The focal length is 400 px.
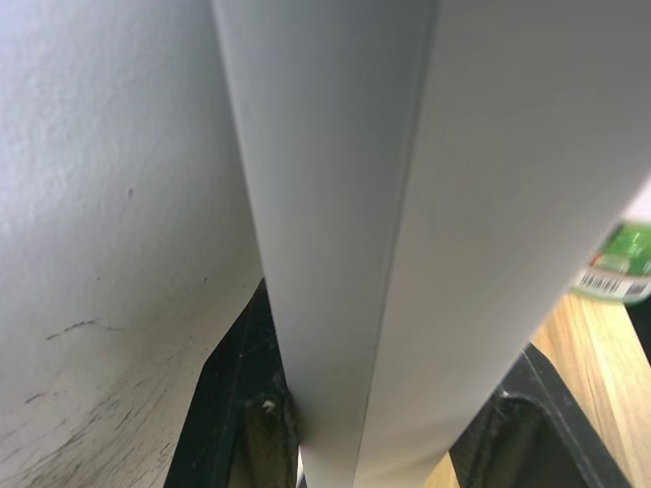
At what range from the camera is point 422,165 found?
4.4 cm

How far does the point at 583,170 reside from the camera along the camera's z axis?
1.74 inches

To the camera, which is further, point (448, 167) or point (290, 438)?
point (290, 438)

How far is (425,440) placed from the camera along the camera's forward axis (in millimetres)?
67

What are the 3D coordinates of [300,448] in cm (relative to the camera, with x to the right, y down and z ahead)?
(-0.4, 3.7, 7.2)

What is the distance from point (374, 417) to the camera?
0.200 ft

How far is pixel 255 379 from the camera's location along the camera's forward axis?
6.1 centimetres

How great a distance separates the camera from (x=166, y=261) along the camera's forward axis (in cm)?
6.9

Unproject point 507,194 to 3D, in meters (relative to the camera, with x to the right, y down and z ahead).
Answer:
(0.020, -0.005, 0.042)

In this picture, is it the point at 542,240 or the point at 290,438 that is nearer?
the point at 542,240

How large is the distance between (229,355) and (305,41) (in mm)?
47

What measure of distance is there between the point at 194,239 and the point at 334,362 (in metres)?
0.034

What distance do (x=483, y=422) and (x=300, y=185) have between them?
4.8cm

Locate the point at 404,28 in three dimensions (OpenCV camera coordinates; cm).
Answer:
(0.8, -2.1, 3.8)

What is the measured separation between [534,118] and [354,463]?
6.2 cm

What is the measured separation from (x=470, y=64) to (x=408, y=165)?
0.46 inches

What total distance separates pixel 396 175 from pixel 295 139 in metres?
0.013

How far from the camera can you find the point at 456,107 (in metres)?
0.041

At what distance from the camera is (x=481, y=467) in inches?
2.57

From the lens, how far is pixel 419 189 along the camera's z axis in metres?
0.046
